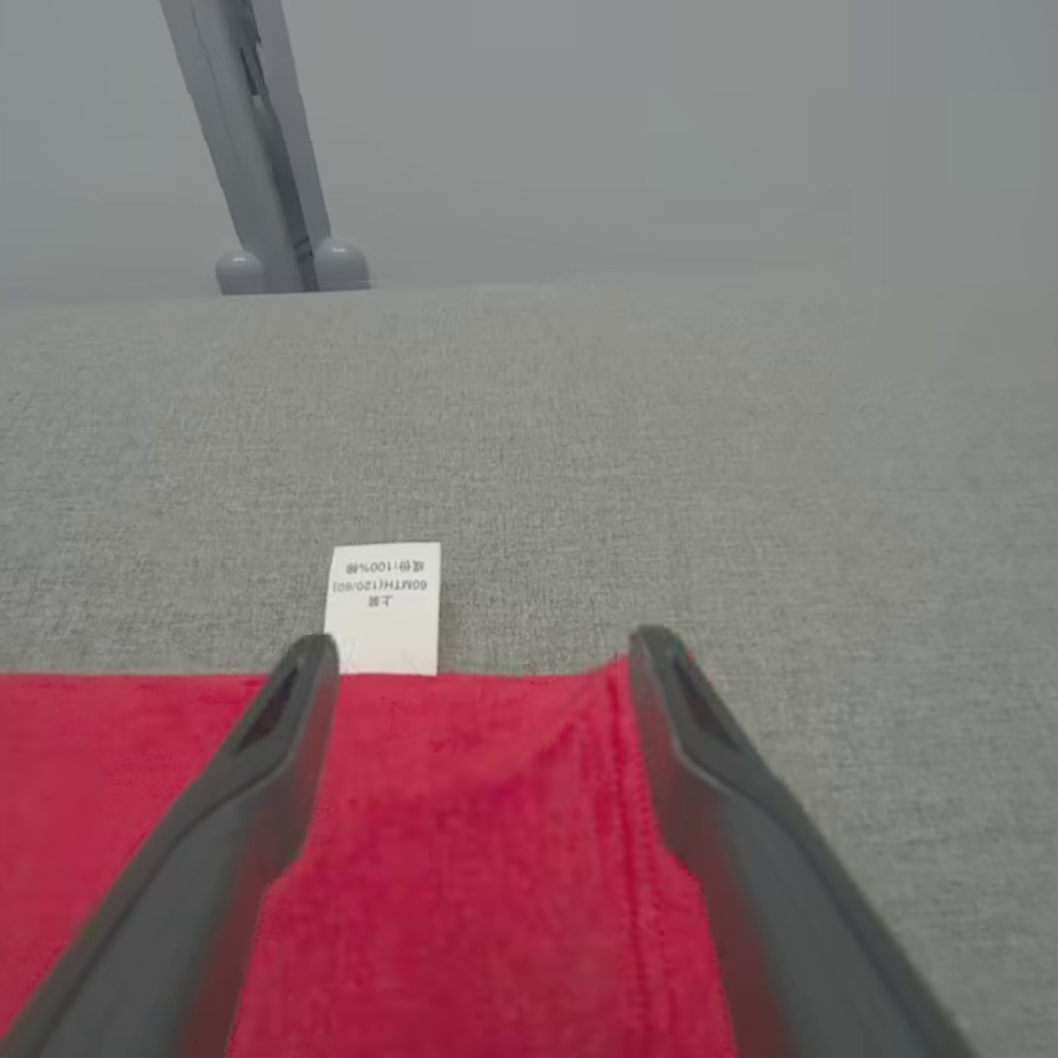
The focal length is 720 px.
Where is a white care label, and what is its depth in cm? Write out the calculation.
Position in the image: (384, 606)
Edge pixels: (382, 544), (382, 672)
Apparent span = 672 − 544 = 128 px
Real span ≈ 2.9 cm
Depth = focal length × real span ÷ apparent span = 720 × 2.9 ÷ 128 = 16.3 cm
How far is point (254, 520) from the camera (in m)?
0.20
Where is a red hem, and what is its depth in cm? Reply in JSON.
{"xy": [476, 822], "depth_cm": 14.0}
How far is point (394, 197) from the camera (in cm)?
50.7
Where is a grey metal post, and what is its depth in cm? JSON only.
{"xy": [256, 149], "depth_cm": 48.8}
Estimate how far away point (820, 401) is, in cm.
22.3
